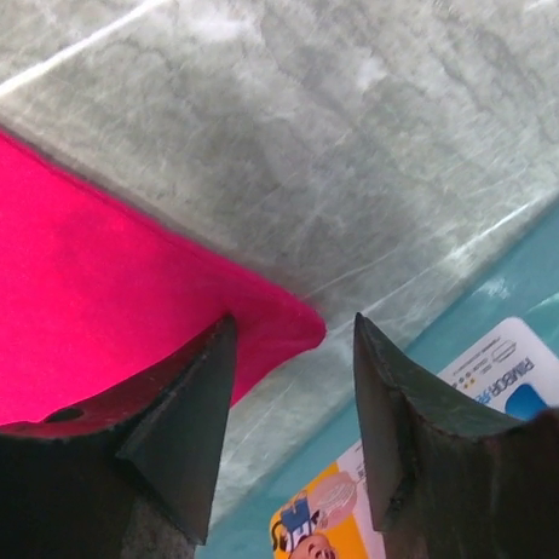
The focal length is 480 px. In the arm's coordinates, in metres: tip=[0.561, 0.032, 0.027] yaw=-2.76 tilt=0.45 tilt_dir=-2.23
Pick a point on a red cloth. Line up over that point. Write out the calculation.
Red cloth: pixel (51, 292)
Where the gripper would land: (287, 314)
Offset right in the image ≈ -0.062 m
Offset up in the image ≈ 0.029 m
Image right, in the arm's axes = (cos(yaw), sin(yaw)) = (cos(-2.76), sin(-2.76)) = (-0.928, -0.372)
Image up, in the arm's axes = (-sin(yaw), cos(yaw)) = (0.372, -0.928)
Move = offset right × image right + offset up × image up = -0.062 × (-0.928, -0.372) + 0.029 × (0.372, -0.928) = (0.068, -0.004) m
Goal = tip + move = (0.561, 0.032) + (0.068, -0.004) = (0.629, 0.028) m
Length of the move = √(0.068² + (-0.004)²) = 0.068 m
Lined up before moving (within 0.02 m)? 0.068 ≥ 0.02, so no
